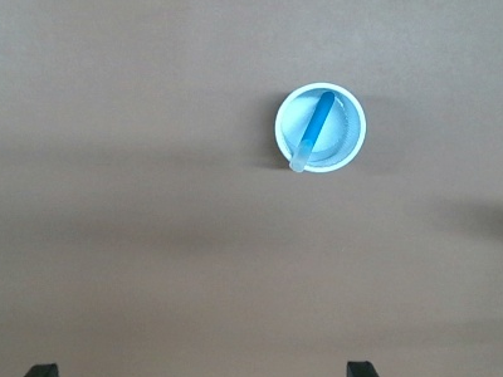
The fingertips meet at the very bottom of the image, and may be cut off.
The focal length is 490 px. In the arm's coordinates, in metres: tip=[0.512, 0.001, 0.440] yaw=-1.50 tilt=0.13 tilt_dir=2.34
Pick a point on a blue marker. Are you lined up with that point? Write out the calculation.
Blue marker: at (303, 150)
Where the gripper would land: (259, 170)
Error right in the image: about 0.049 m
Error up in the image: about 0.036 m
Image right, in the arm's axes = (cos(yaw), sin(yaw)) = (cos(-1.50), sin(-1.50)) = (0.071, -0.997)
Image up, in the arm's axes = (-sin(yaw), cos(yaw)) = (0.997, 0.071)
Move = error right * image right + error up * image up = 0.049 * (0.071, -0.997) + 0.036 * (0.997, 0.071) = (0.039, -0.046) m
Goal = tip + move = (0.512, 0.001) + (0.039, -0.046) = (0.551, -0.045) m
Distance to move = sqrt(0.039^2 + (-0.046)^2) = 0.060 m
Lined up (within 0.02 m)? 0.060 >= 0.02, so no
